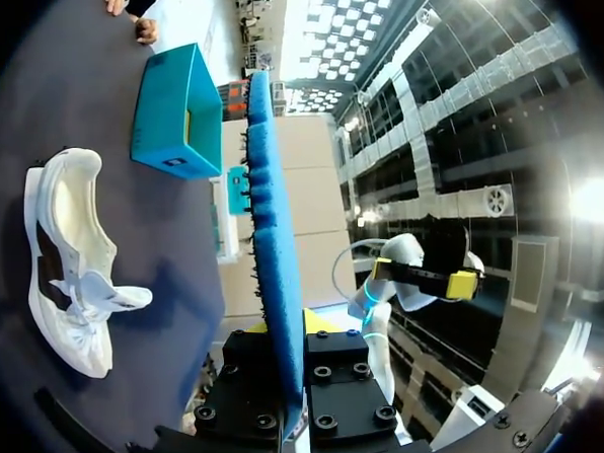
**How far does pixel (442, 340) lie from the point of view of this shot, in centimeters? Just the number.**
422.7

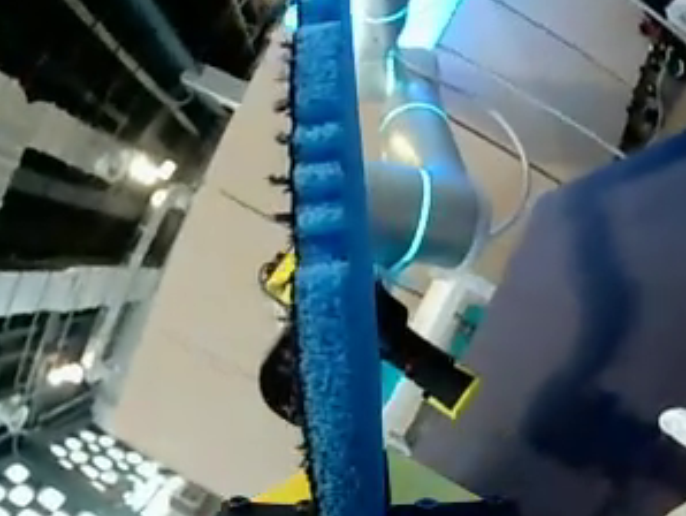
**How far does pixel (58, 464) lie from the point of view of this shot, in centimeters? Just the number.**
670.4

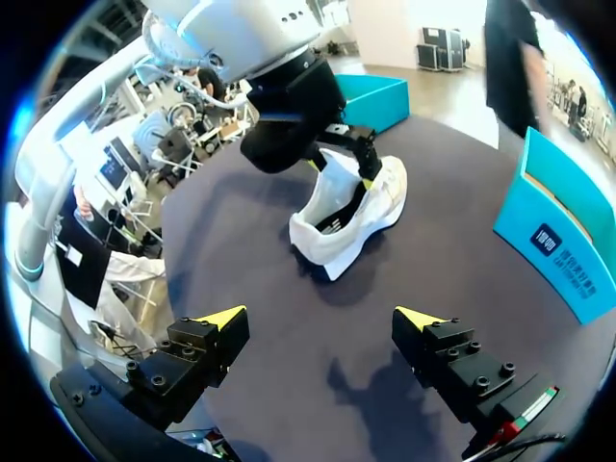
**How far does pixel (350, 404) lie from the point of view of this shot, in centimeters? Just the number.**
21.4

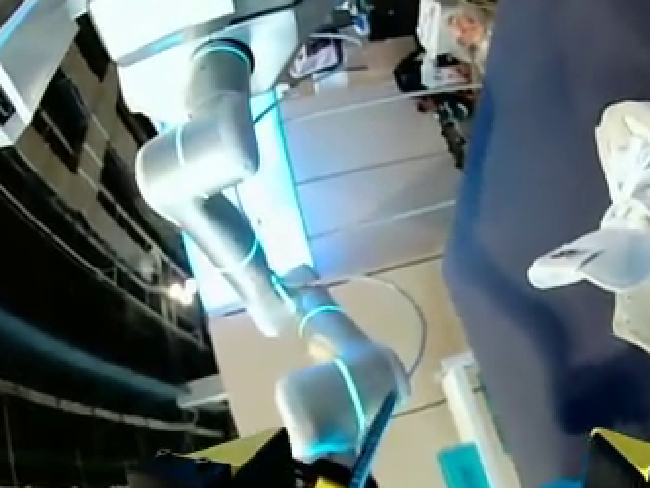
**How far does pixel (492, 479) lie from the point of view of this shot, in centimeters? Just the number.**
145.7

